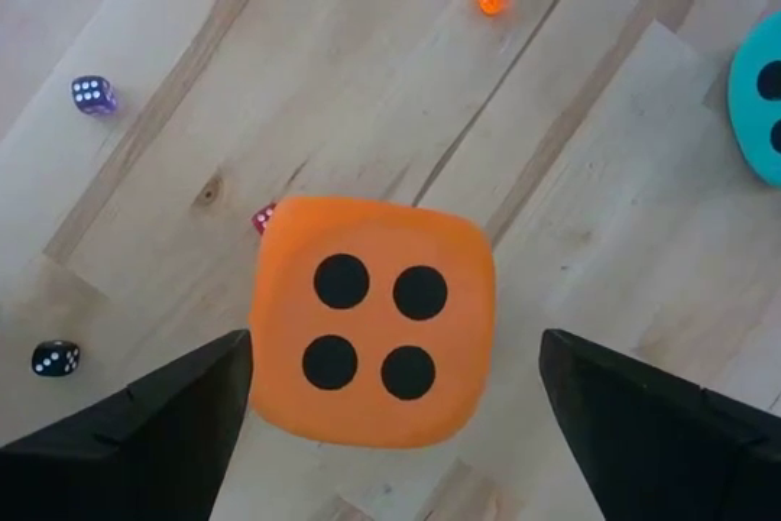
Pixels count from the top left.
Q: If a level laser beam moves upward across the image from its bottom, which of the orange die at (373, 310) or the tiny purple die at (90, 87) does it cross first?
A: The orange die
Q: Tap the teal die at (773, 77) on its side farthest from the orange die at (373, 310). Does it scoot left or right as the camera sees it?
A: Left
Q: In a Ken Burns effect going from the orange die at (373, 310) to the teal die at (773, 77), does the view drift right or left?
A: Right
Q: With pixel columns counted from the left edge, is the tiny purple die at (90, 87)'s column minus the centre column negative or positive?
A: Negative
